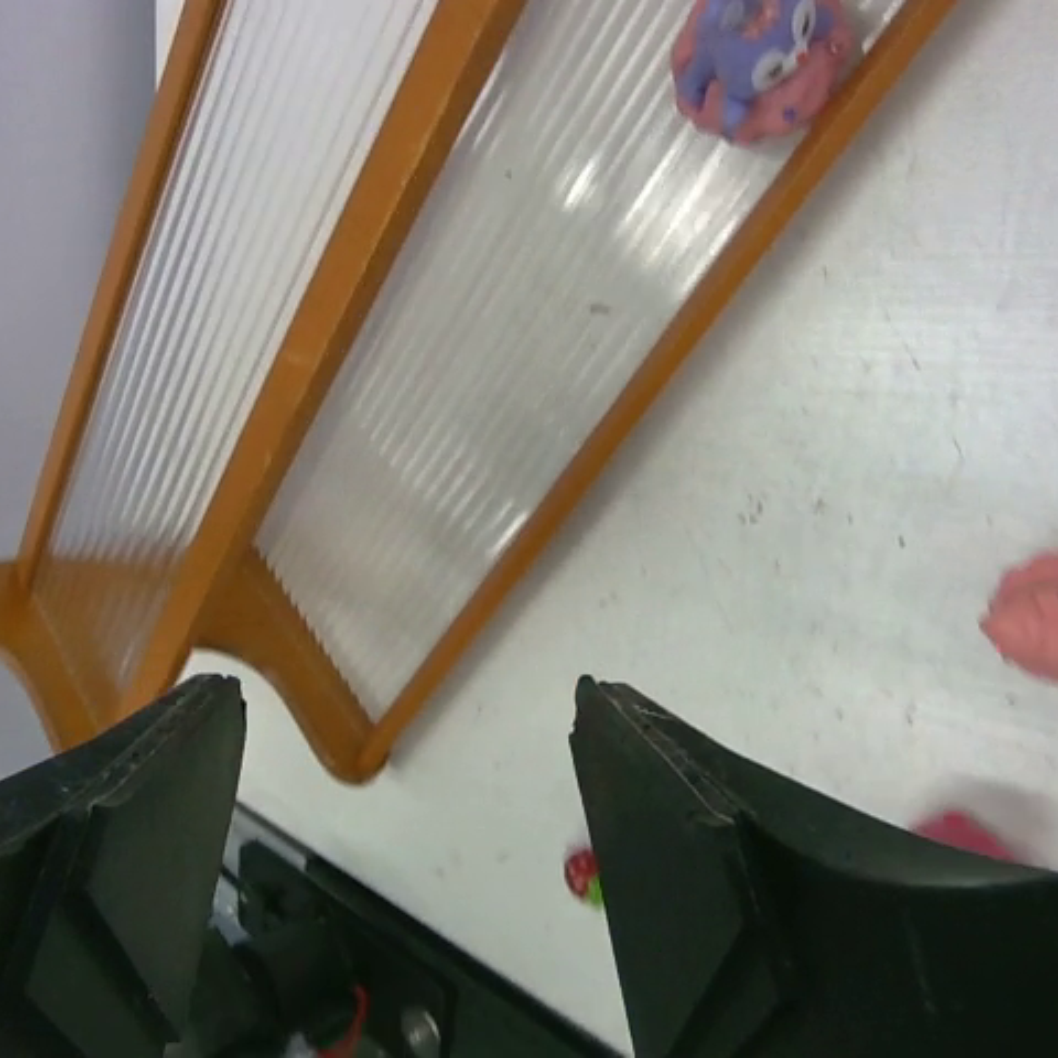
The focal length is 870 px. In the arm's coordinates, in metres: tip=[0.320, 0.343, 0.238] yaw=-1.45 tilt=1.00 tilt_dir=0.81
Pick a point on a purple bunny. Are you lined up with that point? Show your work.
Purple bunny: pixel (750, 42)
Going straight down, the gripper lands at: (858, 506)
Error right in the image ≈ -0.029 m
Error up in the image ≈ 0.153 m
Image right, in the arm's axes = (cos(yaw), sin(yaw)) = (cos(-1.45), sin(-1.45)) = (0.121, -0.993)
Image up, in the arm's axes = (-sin(yaw), cos(yaw)) = (0.993, 0.121)
Move = error right · image right + error up · image up = -0.029 · (0.121, -0.993) + 0.153 · (0.993, 0.121) = (0.148, 0.047) m
Target = tip + move = (0.320, 0.343) + (0.148, 0.047) = (0.468, 0.390) m
Distance to move = √(0.148² + 0.047²) = 0.155 m
Lined up (within 0.02 m)? 0.155 ≥ 0.02, so no
